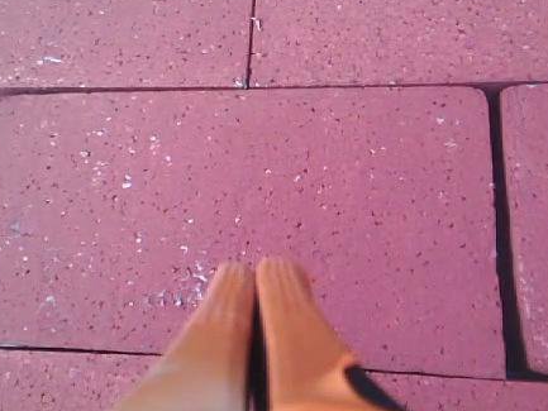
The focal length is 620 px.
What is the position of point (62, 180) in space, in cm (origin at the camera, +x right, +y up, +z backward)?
(-10.1, 1.2, -29.6)

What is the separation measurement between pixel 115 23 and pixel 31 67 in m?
0.049

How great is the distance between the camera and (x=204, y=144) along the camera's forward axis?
286 millimetres

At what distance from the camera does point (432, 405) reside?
0.245 m

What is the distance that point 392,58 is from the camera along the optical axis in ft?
0.907

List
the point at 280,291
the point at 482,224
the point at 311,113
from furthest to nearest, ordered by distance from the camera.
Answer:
the point at 311,113 > the point at 482,224 > the point at 280,291

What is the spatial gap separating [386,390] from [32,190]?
0.183 metres

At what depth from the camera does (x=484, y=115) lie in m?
0.264

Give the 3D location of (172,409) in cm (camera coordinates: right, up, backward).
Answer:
(-1.1, -2.2, -7.2)

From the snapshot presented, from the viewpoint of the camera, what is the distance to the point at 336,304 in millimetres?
260

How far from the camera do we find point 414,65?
0.274m

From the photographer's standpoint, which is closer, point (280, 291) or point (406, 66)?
point (280, 291)

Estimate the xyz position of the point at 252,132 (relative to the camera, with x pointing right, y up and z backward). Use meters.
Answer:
(-0.010, 0.034, -0.283)

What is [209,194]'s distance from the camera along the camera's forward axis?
0.920 ft

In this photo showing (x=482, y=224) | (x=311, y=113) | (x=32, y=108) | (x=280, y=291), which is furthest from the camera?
(x=32, y=108)

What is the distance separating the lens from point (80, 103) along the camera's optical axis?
0.303 meters

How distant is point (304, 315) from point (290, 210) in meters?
0.177

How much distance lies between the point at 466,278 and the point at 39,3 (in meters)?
0.250

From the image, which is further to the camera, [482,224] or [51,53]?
[51,53]

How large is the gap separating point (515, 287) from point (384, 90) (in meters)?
0.097

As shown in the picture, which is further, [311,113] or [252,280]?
[311,113]

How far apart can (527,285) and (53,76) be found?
0.776 feet

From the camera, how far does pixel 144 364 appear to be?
27.0cm
